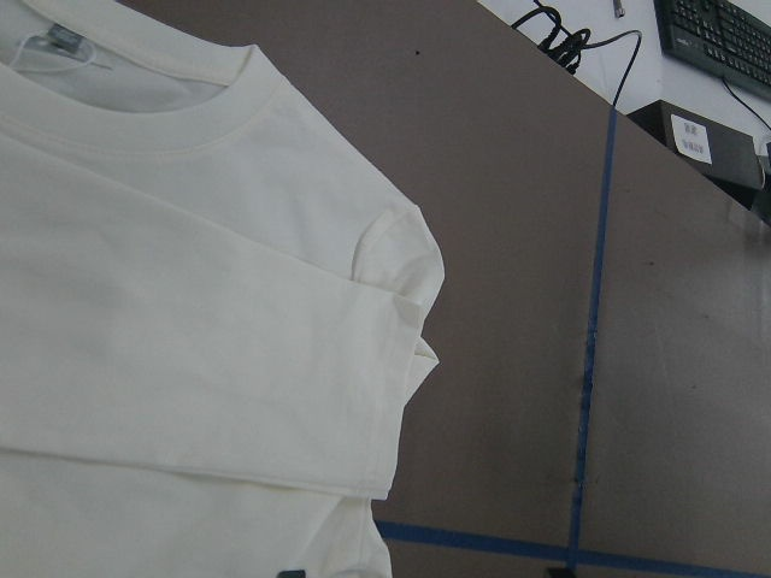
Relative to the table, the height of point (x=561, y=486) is 0 inches.
